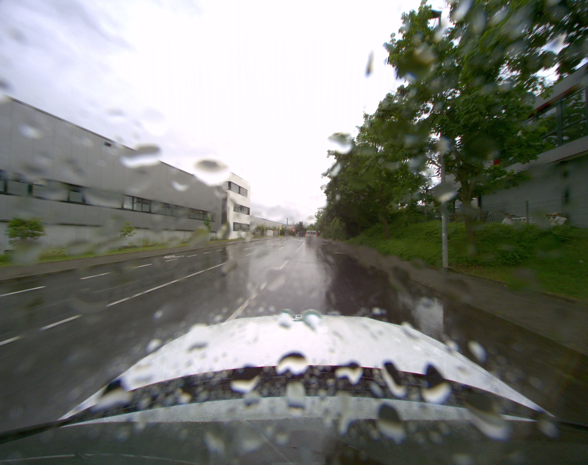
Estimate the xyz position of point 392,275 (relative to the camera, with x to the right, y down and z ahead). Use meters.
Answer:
(3.52, 1.62, 8.23)

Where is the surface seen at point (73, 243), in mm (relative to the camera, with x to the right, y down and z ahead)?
(-16988, 911, 16649)

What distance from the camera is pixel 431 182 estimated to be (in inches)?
388

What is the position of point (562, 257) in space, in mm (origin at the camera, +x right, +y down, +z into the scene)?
(8218, 791, 6828)

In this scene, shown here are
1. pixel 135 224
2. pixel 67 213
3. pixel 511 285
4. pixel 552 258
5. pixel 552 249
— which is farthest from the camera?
pixel 135 224

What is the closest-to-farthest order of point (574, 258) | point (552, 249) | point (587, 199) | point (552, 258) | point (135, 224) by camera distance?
point (574, 258) < point (552, 258) < point (552, 249) < point (587, 199) < point (135, 224)

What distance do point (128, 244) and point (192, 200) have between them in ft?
39.4

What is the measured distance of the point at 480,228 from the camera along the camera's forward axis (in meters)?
10.4

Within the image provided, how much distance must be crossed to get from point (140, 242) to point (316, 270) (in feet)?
61.2

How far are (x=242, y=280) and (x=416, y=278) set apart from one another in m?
5.54

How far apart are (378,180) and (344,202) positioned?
20.9 ft

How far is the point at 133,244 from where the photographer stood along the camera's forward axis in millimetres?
19212

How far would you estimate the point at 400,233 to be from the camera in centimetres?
1715

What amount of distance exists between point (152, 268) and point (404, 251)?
12.6 meters

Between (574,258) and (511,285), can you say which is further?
(574,258)

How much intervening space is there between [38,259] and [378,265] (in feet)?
55.4

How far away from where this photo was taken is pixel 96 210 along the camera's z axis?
18015 millimetres

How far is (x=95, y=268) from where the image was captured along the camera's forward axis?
9097 mm

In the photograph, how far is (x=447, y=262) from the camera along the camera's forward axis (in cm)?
829

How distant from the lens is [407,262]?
35.9 ft

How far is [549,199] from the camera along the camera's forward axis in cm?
1144

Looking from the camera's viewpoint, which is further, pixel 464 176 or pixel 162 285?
pixel 464 176

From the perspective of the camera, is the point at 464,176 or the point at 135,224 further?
the point at 135,224
